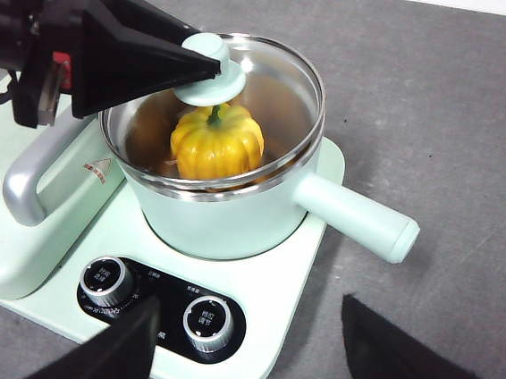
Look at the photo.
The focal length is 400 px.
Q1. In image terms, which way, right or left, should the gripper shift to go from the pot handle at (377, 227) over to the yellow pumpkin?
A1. Left

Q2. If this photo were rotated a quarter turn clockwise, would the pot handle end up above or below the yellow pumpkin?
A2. Below

